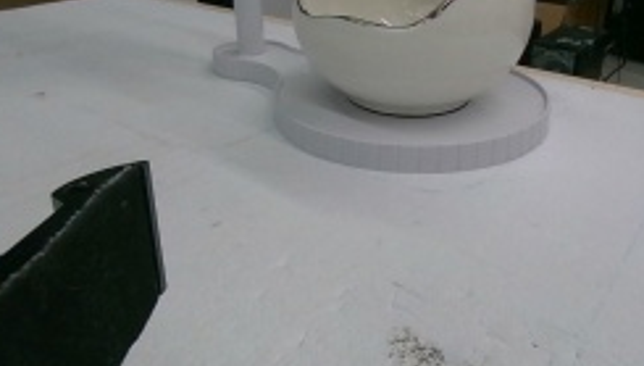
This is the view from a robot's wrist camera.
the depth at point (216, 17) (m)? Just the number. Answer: 0.603
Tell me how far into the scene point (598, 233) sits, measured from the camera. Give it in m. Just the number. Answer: 0.233
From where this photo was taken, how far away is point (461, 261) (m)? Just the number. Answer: 0.220
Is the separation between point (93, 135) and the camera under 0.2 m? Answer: no
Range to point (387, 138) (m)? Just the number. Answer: 0.289
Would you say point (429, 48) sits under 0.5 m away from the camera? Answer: yes
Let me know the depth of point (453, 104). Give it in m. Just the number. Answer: 0.303
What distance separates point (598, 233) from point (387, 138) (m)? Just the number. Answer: 0.109
